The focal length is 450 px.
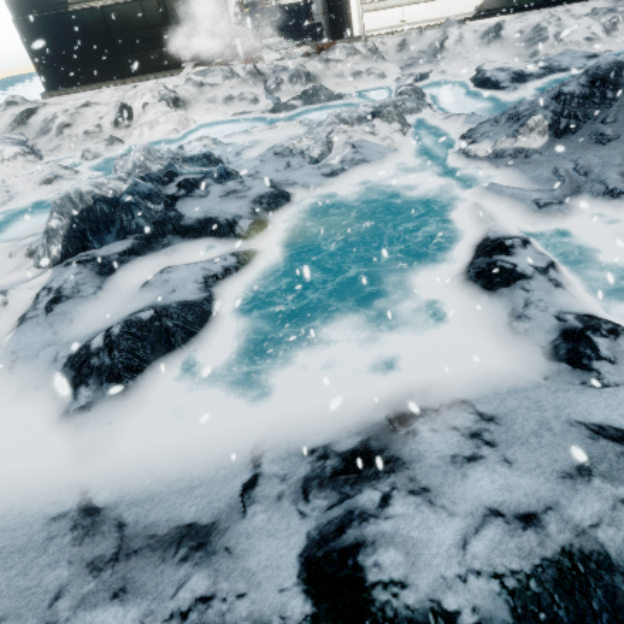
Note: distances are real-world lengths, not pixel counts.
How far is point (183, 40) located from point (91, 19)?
3.64 m

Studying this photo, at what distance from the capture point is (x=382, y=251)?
295 inches

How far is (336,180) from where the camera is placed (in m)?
9.66

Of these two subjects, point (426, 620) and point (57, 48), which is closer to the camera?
point (426, 620)

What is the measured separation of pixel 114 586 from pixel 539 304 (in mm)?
4925

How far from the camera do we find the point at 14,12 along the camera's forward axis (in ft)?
64.3

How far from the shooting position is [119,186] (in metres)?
8.77

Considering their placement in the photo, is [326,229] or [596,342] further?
[326,229]

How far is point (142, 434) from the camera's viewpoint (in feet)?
16.5

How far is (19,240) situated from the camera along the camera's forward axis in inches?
381

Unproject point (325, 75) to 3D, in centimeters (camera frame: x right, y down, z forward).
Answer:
(57, -901, 1731)

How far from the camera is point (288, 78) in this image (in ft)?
56.3

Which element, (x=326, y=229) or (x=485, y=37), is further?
(x=485, y=37)

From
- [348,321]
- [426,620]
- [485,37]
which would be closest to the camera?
[426,620]

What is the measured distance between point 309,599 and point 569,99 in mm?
9728

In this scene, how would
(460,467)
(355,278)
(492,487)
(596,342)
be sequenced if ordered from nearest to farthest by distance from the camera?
(492,487) → (460,467) → (596,342) → (355,278)

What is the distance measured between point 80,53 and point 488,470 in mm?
23669

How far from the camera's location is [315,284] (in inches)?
279

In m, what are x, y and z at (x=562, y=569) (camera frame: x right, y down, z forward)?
(1.55, 1.59, 2.69)

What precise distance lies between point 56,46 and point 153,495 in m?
22.5

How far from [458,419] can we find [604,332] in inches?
75.5

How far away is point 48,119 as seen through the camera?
16.8 m

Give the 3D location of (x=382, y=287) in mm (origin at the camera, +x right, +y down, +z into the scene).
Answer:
(1053, -367, 6629)
